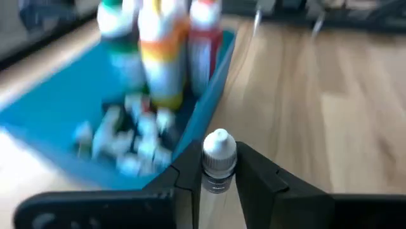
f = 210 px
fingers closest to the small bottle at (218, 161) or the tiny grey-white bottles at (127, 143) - the small bottle
